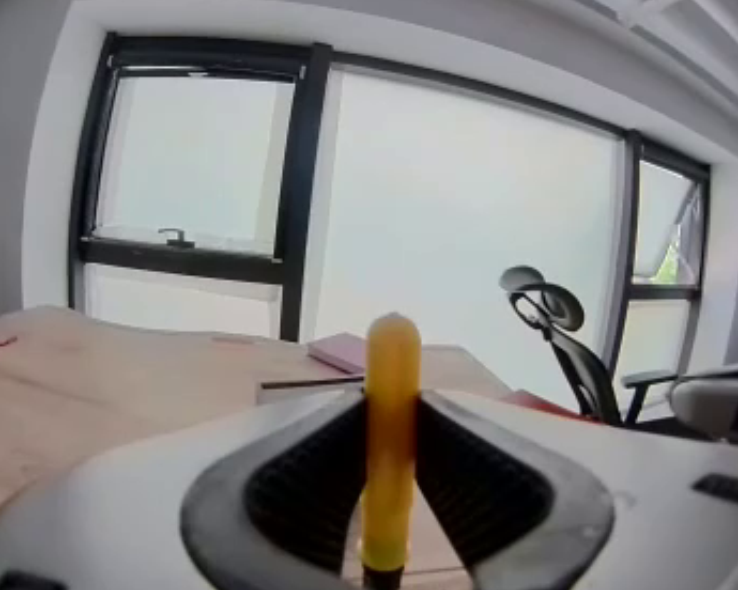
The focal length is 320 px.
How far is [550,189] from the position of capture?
4.607 ft

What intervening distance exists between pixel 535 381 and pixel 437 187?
3.784 feet

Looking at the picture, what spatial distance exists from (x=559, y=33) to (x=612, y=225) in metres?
1.10

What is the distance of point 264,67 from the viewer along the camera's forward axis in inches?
40.35

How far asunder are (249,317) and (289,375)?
0.62m

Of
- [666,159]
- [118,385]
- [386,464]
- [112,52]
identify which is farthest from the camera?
[666,159]

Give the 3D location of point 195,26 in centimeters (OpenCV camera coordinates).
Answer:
(-68.6, -98.7, 88.6)

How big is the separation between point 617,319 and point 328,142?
181.8 centimetres

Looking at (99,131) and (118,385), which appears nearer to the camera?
(118,385)

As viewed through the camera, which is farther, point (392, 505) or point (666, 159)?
point (666, 159)

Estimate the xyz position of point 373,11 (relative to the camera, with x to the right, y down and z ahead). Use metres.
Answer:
(0.005, -0.898, 0.787)

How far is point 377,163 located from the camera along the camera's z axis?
49.10 inches

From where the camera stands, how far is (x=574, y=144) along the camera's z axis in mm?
1376

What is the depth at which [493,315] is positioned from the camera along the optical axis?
4.860 ft

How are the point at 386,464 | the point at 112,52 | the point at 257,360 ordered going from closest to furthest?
the point at 386,464 < the point at 257,360 < the point at 112,52

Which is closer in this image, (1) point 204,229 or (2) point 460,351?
(2) point 460,351

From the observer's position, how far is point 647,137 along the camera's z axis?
1360mm

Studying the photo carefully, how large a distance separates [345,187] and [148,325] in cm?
100.0

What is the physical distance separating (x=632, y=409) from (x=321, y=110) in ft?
5.57

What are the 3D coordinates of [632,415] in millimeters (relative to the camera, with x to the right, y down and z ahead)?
(1039, 533, 1076)

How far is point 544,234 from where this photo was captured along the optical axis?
4.745ft

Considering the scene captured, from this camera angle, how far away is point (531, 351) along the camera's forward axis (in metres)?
1.57

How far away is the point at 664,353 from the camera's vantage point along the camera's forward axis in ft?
6.01
